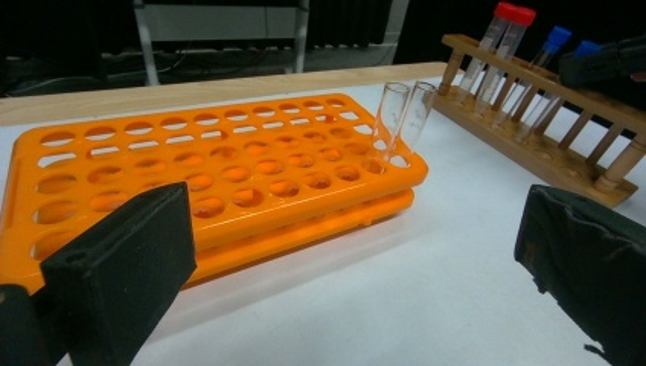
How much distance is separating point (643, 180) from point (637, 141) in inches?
5.14

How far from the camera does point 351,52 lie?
244.8cm

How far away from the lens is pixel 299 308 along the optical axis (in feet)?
0.633

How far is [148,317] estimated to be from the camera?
0.069 metres

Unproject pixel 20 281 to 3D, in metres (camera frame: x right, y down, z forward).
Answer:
(-0.124, 0.040, 0.134)

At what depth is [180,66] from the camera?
6.012ft

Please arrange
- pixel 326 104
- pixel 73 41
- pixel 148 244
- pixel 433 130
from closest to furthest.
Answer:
1. pixel 148 244
2. pixel 326 104
3. pixel 433 130
4. pixel 73 41

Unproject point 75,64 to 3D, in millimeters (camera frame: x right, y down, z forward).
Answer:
(-1050, -504, 1390)

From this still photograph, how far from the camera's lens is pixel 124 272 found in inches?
2.40

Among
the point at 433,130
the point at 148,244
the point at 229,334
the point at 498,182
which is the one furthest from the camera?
the point at 433,130

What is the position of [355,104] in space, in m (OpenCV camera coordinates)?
(0.029, -0.071, 0.297)

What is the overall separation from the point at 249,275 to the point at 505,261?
185 millimetres

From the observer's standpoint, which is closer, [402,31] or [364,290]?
[364,290]

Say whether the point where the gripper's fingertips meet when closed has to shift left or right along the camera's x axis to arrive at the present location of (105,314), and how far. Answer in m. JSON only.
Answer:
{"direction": "left", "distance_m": 0.047}

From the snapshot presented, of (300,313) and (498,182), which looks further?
(498,182)

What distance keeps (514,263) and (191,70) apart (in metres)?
1.916

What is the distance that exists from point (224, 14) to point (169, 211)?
171.4 cm

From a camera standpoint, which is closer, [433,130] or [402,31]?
[433,130]

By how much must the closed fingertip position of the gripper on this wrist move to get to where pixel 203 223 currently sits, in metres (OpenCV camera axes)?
(-0.071, 0.013, 0.056)

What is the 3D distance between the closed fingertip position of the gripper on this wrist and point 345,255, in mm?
121

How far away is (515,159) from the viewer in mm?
355

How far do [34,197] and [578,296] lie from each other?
0.223m

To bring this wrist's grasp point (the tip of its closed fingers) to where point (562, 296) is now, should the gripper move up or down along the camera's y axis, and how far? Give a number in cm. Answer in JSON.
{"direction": "down", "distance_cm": 1.8}

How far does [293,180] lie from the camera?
20.4cm

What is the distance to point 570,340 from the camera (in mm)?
202

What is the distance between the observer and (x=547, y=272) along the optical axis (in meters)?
0.076

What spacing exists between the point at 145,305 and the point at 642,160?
54.2 cm
